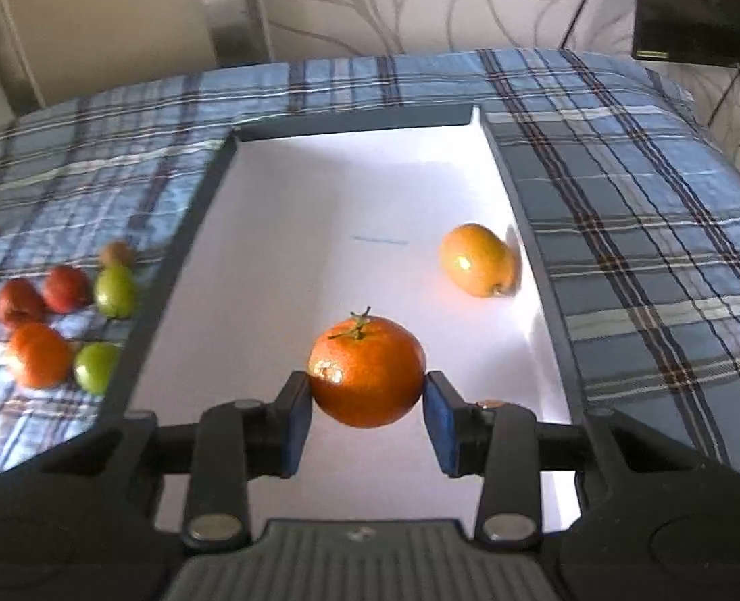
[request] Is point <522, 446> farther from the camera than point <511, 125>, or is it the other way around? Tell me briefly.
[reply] Point <511, 125>, I'd say.
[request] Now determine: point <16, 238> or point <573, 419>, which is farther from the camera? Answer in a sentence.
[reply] Point <16, 238> is farther.
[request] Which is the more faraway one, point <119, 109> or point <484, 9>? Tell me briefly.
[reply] Point <484, 9>, I'd say.
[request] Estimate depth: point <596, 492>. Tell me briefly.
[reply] 69 mm, roughly.
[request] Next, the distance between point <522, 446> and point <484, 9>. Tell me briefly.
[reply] About 606 mm, straight-line.
